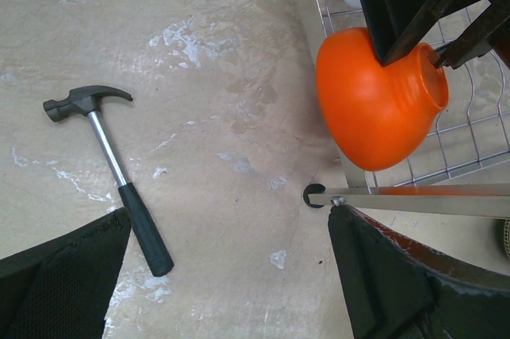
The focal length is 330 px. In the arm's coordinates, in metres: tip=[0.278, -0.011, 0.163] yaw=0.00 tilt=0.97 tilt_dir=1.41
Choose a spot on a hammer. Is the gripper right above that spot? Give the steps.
Hammer: at (80, 103)
Where the gripper would land: (203, 205)
Error right in the picture: about -0.101 m
Error up in the picture: about 0.080 m
Picture right, in the arm's axes = (cos(yaw), sin(yaw)) = (cos(0.00), sin(0.00)) = (1.000, 0.000)
Picture up, in the arm's axes = (-sin(yaw), cos(yaw)) = (0.000, 1.000)
Move = error right * picture right + error up * picture up = -0.101 * (1.000, 0.000) + 0.080 * (0.000, 1.000) = (-0.101, 0.080) m
Goal = tip + move = (0.278, -0.011) + (-0.101, 0.080) = (0.177, 0.069) m
Length of the move = sqrt((-0.101)^2 + 0.080^2) = 0.129 m
Lined up (within 0.02 m)? 0.129 >= 0.02, so no
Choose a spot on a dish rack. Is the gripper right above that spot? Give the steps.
Dish rack: at (493, 126)
Where the gripper would land: (203, 205)
Error right in the picture: about 0.328 m
Error up in the picture: about 0.089 m
Picture right, in the arm's axes = (cos(yaw), sin(yaw)) = (cos(0.00), sin(0.00)) = (1.000, 0.000)
Picture up, in the arm's axes = (-sin(yaw), cos(yaw)) = (0.000, 1.000)
Move = error right * picture right + error up * picture up = 0.328 * (1.000, 0.000) + 0.089 * (0.000, 1.000) = (0.328, 0.089) m
Goal = tip + move = (0.278, -0.011) + (0.328, 0.089) = (0.606, 0.078) m
Length of the move = sqrt(0.328^2 + 0.089^2) = 0.340 m
Lined up (within 0.02 m)? 0.340 >= 0.02, so no
